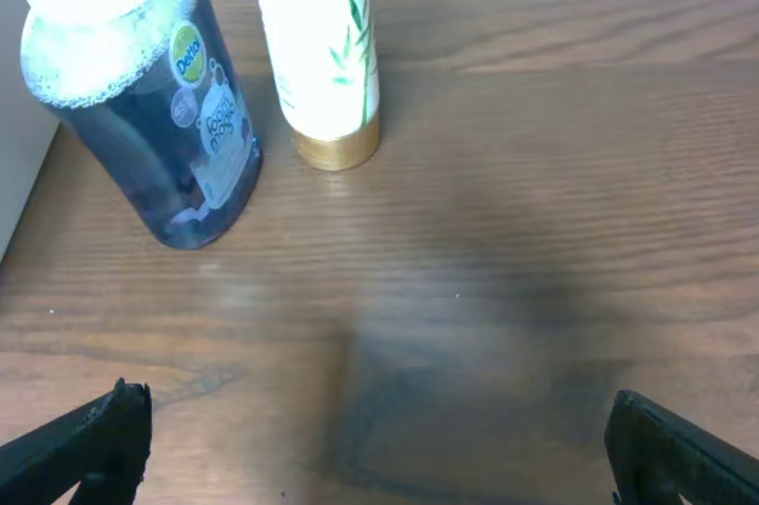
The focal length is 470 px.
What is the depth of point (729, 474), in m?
0.063
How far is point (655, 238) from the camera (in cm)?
21.3
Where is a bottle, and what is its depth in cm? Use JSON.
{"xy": [128, 72], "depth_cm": 15.1}
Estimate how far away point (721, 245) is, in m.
0.210
